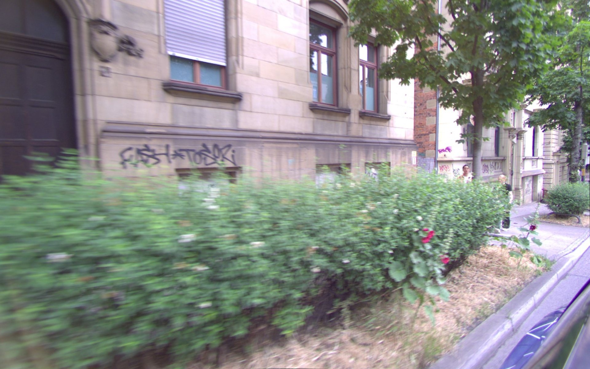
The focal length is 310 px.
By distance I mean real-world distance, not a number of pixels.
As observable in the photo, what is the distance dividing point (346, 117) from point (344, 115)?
0.13 m

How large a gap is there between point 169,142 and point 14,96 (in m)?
1.80

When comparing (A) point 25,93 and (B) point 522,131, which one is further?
(B) point 522,131

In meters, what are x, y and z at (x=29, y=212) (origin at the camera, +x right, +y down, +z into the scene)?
(-1.13, 0.13, 1.32)

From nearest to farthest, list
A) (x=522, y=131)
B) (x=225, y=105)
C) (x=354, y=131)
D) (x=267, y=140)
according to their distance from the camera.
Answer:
1. (x=225, y=105)
2. (x=267, y=140)
3. (x=354, y=131)
4. (x=522, y=131)

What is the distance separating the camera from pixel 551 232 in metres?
8.51

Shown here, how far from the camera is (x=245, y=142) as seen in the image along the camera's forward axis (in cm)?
527

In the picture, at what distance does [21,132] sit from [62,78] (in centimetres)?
82

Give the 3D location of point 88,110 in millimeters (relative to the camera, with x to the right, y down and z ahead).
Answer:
(-2587, -863, 3898)

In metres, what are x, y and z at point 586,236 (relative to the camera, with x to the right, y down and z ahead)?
(7.83, 1.42, 8.10)

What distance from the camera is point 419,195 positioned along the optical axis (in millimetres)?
2724

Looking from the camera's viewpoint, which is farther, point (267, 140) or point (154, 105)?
point (267, 140)

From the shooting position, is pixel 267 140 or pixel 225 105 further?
pixel 267 140

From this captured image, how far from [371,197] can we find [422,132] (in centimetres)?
1057

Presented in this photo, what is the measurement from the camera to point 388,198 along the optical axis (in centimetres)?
258

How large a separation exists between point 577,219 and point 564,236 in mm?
2938

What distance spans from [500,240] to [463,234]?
0.84 metres

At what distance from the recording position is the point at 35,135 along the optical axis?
3844mm

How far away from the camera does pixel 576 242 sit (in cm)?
721

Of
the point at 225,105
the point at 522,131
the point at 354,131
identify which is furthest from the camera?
the point at 522,131

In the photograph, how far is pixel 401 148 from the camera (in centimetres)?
853

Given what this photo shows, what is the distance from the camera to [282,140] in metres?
5.79

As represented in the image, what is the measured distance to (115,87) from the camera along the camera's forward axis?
407 cm
